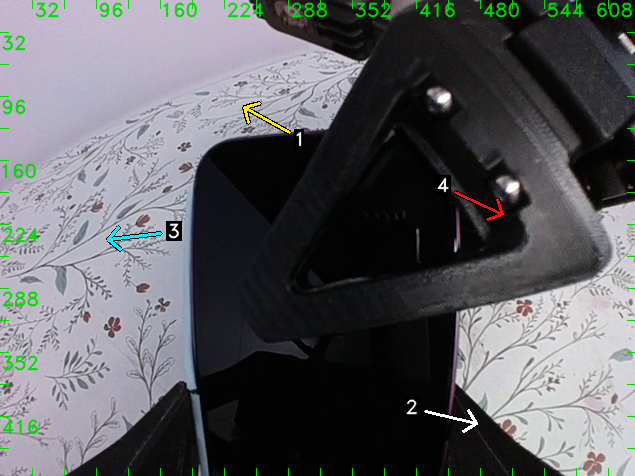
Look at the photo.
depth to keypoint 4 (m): 0.061
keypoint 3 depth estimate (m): 0.273
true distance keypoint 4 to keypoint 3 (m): 0.312
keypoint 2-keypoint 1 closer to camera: keypoint 2
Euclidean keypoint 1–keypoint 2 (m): 0.401
